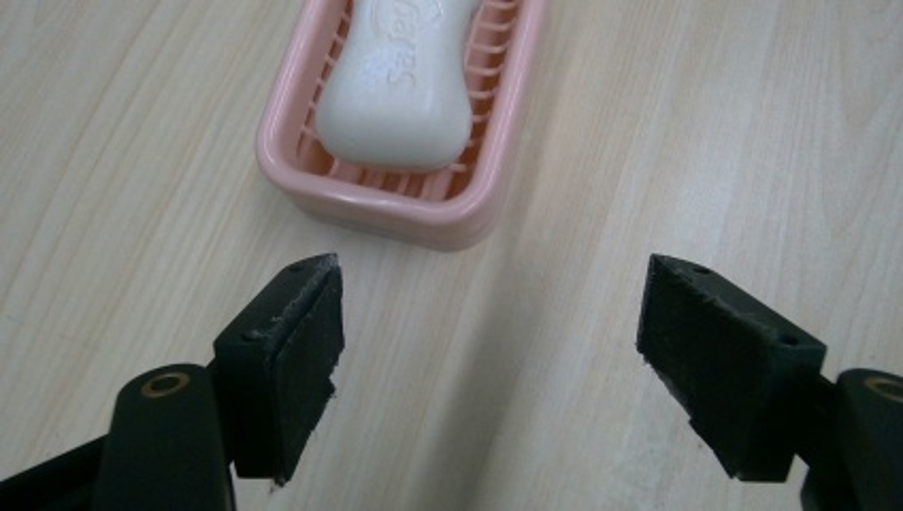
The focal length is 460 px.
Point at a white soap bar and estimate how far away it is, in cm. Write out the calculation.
Pixel: (392, 109)
Edge pixels: (331, 77), (464, 86)
Apparent size = sqrt((464 - 331)^2 + (86 - 77)^2) = 133 px
Physical size ≈ 4.2 cm
Distance = focal length * physical size / apparent size = 460 * 4.2 / 133 = 14.5 cm
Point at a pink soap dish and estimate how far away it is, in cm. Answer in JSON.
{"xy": [437, 207], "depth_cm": 14.8}
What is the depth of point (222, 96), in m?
0.199
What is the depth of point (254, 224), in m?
0.186
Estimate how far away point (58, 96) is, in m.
0.206
